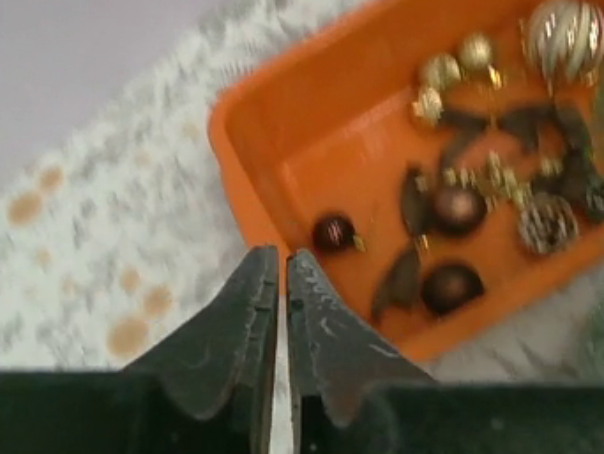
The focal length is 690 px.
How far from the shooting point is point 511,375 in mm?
529

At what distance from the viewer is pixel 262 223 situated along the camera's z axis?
510mm

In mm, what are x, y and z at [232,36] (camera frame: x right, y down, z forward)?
(-77, -211, 748)

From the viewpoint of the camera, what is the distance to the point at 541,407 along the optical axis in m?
0.035

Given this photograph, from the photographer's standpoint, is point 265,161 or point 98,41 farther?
point 98,41

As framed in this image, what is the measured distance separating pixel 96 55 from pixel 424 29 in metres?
0.337

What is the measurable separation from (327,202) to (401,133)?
3.71 inches

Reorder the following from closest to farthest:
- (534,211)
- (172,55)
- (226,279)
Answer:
(226,279)
(534,211)
(172,55)

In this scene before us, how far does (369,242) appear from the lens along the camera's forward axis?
596 millimetres

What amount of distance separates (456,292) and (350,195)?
0.146 meters

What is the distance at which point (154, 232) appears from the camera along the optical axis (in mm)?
663

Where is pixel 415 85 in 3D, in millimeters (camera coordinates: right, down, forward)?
(107, -133, 641)

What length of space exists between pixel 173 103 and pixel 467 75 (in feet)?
1.002

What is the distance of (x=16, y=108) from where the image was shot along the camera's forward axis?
0.678 meters

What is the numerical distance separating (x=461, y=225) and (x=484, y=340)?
0.090m

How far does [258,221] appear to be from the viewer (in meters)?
0.511

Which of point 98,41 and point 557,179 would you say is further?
point 98,41

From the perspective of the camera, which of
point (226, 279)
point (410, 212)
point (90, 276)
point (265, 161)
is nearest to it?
point (226, 279)

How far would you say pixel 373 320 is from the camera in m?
0.102

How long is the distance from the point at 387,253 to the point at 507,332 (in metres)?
0.114

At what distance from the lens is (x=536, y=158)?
0.582m

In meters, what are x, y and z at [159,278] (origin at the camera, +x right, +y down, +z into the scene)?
(-0.131, 0.047, 0.640)

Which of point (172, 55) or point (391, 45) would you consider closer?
point (391, 45)
